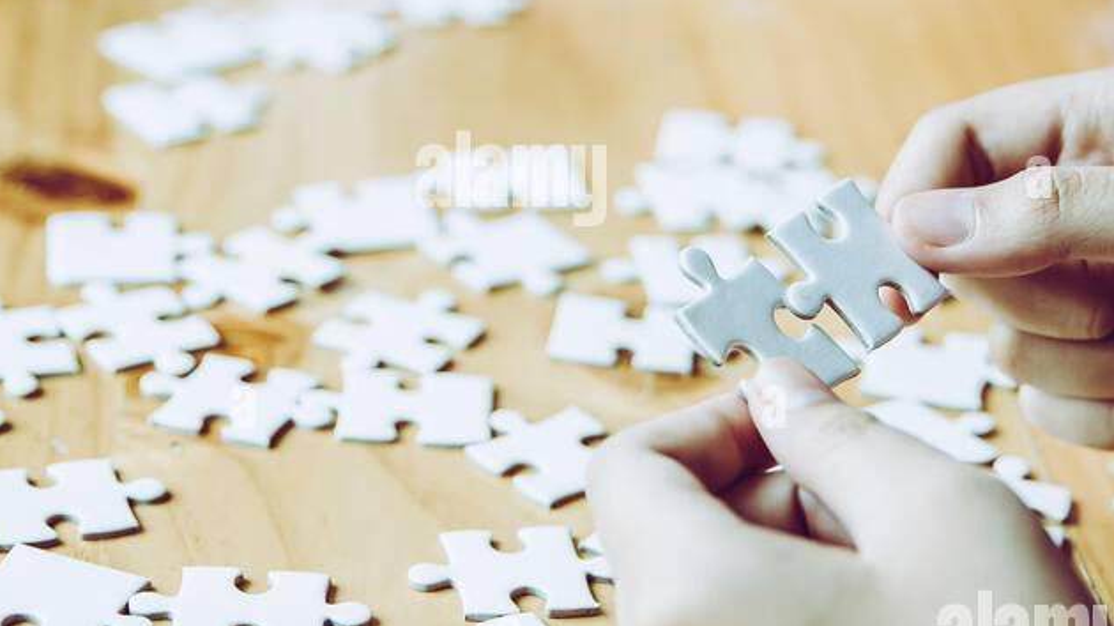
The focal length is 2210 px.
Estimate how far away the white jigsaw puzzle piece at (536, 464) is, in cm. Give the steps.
Opposite edges: (494, 415), (586, 476)
Physical span ≈ 1.6 cm
Span in pixels = √((586 - 494)² + (476 - 415)²) = 110 px
Distance from the camera = focal length · physical span / span in pixels = 2210 · 1.6 / 110 = 32.1 cm
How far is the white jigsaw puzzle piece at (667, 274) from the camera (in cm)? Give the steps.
Opposite edges: (604, 261), (748, 265)
Physical span ≈ 2.4 cm
Span in pixels = √((748 - 604)² + (265 - 261)²) = 144 px
Distance from the camera = focal length · physical span / span in pixels = 2210 · 2.4 / 144 = 36.8 cm
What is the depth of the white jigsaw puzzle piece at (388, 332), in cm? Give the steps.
Opposite edges: (313, 334), (485, 332)
Physical span ≈ 2.7 cm
Span in pixels = √((485 - 313)² + (334 - 332)²) = 172 px
Distance from the camera = focal length · physical span / span in pixels = 2210 · 2.7 / 172 = 34.7 cm
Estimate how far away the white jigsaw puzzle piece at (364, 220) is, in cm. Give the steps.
Opposite edges: (274, 225), (436, 210)
Physical span ≈ 2.8 cm
Span in pixels = √((436 - 274)² + (225 - 210)²) = 163 px
Distance from the camera = focal length · physical span / span in pixels = 2210 · 2.8 / 163 = 38.0 cm
